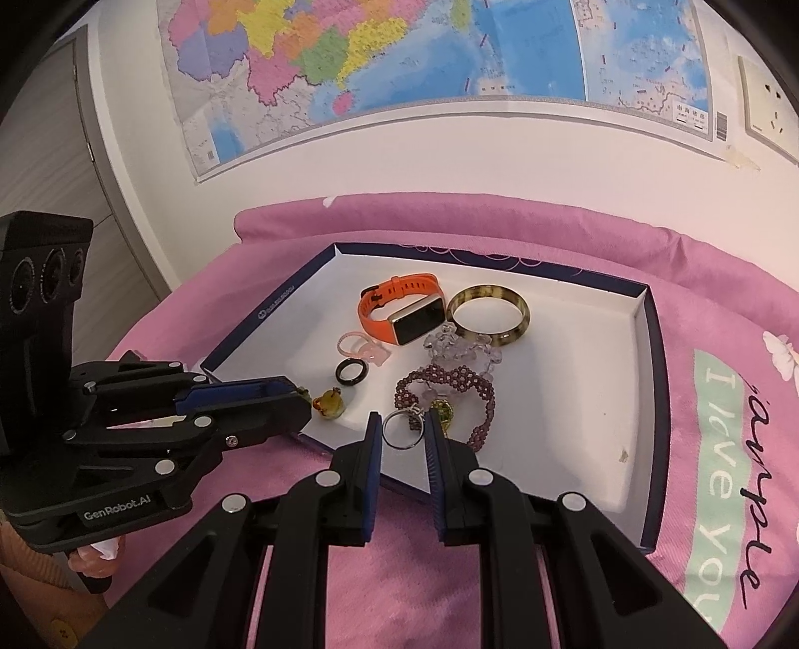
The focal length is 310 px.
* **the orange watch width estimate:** 62 mm.
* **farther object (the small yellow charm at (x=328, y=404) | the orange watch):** The orange watch.
